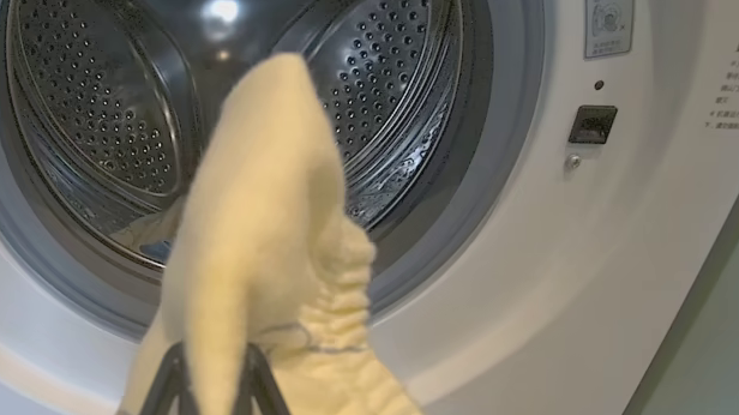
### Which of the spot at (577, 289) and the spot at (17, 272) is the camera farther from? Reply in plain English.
Looks like the spot at (577, 289).

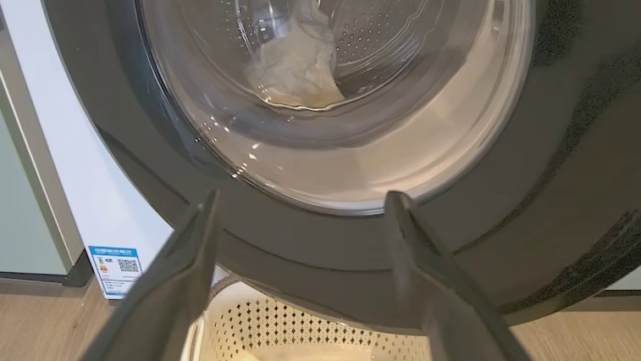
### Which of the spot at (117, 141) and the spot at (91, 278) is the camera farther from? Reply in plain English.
Looks like the spot at (91, 278).

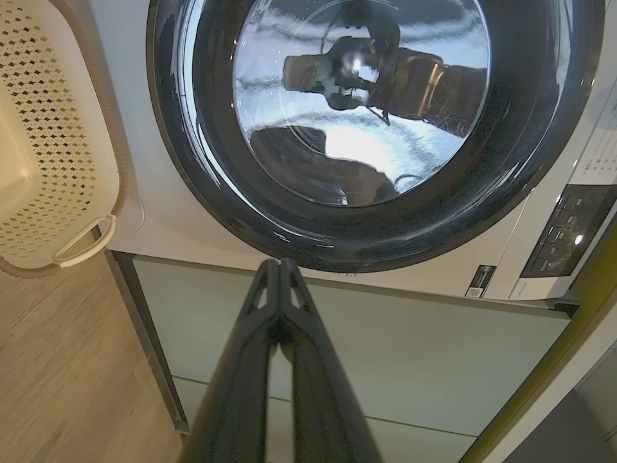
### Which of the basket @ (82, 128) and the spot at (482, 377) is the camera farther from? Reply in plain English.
Looks like the spot at (482, 377).

